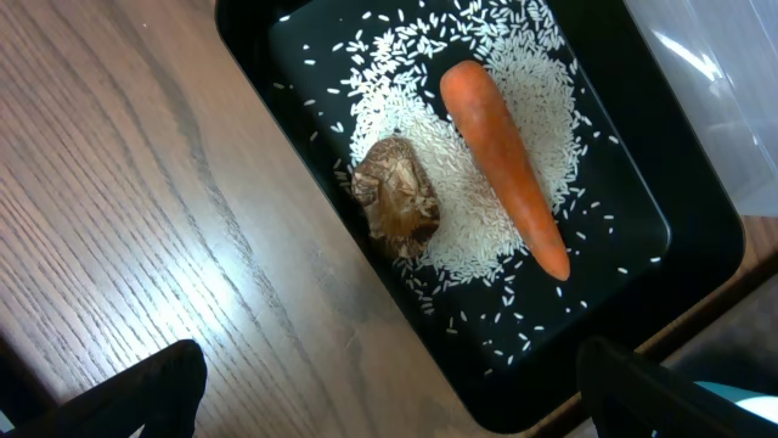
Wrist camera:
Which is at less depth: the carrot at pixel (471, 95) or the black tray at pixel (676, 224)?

The carrot.

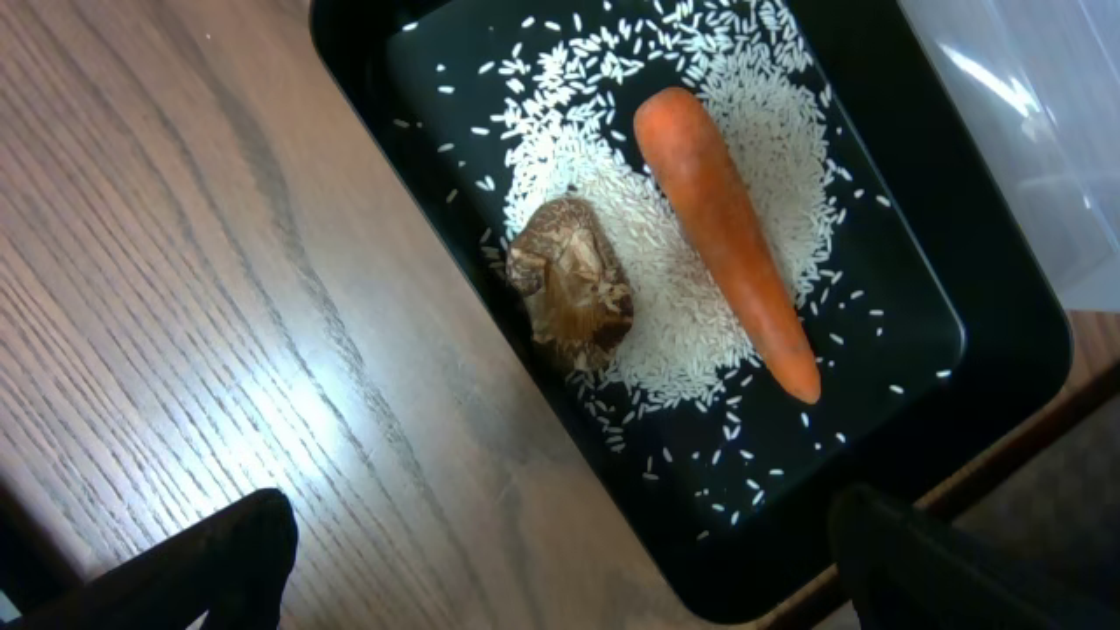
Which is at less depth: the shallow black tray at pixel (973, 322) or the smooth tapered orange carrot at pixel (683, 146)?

The smooth tapered orange carrot.

